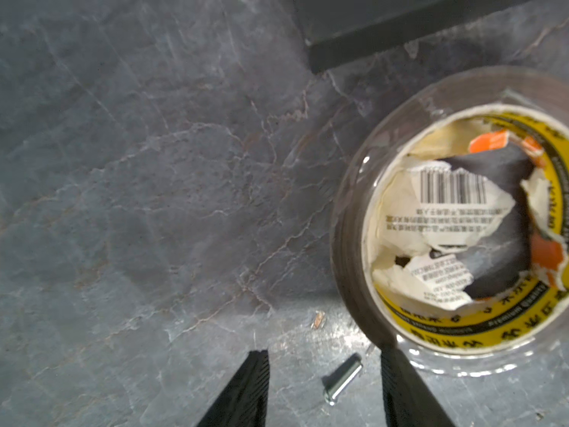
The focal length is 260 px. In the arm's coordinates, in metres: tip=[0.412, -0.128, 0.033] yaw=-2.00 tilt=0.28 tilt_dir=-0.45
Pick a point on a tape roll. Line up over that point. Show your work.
Tape roll: pixel (349, 254)
Where the gripper would land: (320, 333)
Gap right in the image ≈ 0.011 m
Gap up in the image ≈ 0.040 m
Image right, in the arm's axes = (cos(yaw), sin(yaw)) = (cos(-2.00), sin(-2.00)) = (-0.416, -0.909)
Image up, in the arm's axes = (-sin(yaw), cos(yaw)) = (0.909, -0.416)
Move = gap right × image right + gap up × image up = 0.011 × (-0.416, -0.909) + 0.040 × (0.909, -0.416) = (0.032, -0.027) m
Target = tip + move = (0.412, -0.128) + (0.032, -0.027) = (0.444, -0.155) m
Distance to move = √(0.032² + (-0.027)²) = 0.042 m
Already lined up (within 0.02 m)? 0.042 ≥ 0.02, so no
